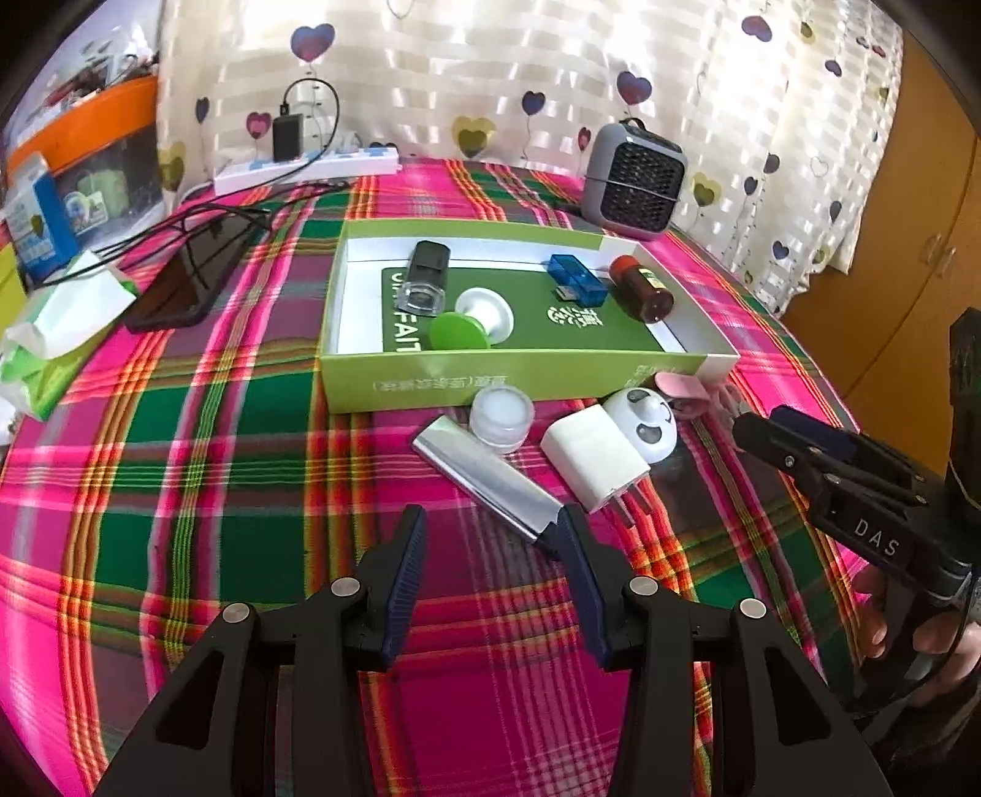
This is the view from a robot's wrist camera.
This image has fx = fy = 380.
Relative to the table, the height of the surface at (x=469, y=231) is 1.0 in.
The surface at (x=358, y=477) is 0.0 in above the table.
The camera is 5.4 in above the table.
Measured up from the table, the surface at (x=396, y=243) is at 0.7 in.
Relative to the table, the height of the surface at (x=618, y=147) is 4.0 in.
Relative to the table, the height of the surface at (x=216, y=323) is 0.0 in.
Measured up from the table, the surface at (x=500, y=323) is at 1.0 in.
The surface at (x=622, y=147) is 4.1 in above the table.
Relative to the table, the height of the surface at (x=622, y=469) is 0.7 in.
